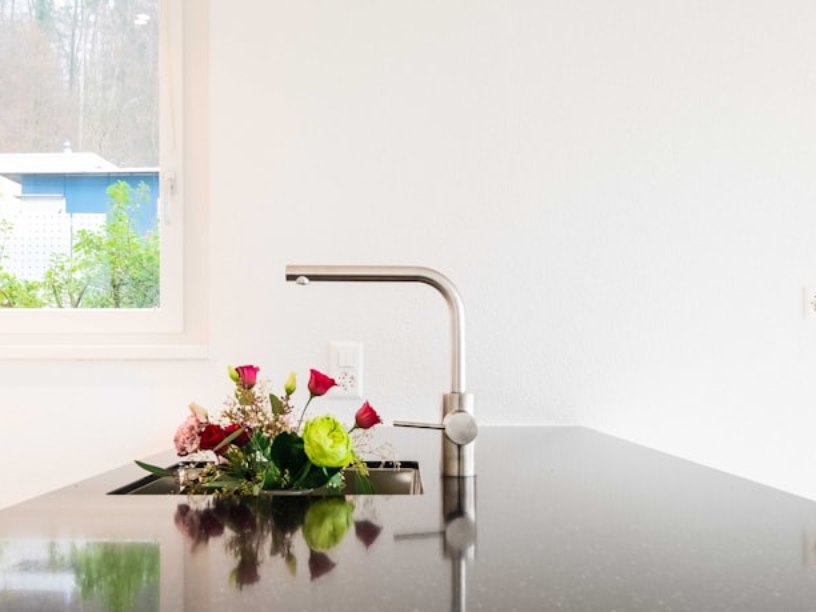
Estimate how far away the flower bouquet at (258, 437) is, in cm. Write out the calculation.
Edges: (137, 465), (367, 466)
Real size: about 30.1 cm
Size in pixels = sqrt((367 - 137)^2 + (466 - 465)^2) = 230 px
Focal length: about 830 px
Depth = focal length * real size / size in pixels = 830 * 30.1 / 230 = 108.6 cm
